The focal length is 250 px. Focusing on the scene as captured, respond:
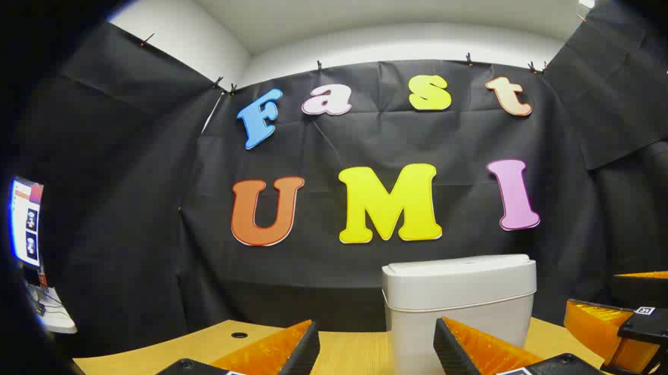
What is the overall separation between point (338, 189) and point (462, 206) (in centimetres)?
43.1

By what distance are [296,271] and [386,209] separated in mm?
379

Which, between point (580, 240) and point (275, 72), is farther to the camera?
point (275, 72)

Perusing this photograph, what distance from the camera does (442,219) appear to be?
73.0cm

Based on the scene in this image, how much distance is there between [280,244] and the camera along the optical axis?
784 mm

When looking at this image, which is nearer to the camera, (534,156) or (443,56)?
(534,156)

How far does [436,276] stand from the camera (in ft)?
0.682

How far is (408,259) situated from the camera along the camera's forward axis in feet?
2.306

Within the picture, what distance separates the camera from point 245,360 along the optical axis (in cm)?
8.1

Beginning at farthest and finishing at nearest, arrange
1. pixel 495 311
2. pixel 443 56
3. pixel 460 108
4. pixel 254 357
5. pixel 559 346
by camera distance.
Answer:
pixel 443 56 → pixel 460 108 → pixel 559 346 → pixel 495 311 → pixel 254 357

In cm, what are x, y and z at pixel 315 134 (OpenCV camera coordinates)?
(-7.9, -24.1, 94.6)

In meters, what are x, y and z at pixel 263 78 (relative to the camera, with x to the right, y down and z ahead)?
(-0.436, -0.725, 1.237)

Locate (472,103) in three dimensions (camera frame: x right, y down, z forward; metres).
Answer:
(0.574, -0.445, 0.873)

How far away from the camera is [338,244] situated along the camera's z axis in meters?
0.758

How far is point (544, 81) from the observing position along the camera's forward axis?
72.6 centimetres

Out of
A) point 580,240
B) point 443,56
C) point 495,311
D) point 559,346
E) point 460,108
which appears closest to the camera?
point 495,311

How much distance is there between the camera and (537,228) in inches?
23.29

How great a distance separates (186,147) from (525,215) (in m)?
1.345

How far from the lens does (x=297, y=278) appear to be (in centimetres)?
72.7

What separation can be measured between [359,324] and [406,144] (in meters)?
0.734

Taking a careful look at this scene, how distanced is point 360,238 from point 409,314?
0.556m

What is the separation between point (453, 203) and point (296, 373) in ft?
2.564

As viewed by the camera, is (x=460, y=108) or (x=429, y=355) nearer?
(x=429, y=355)
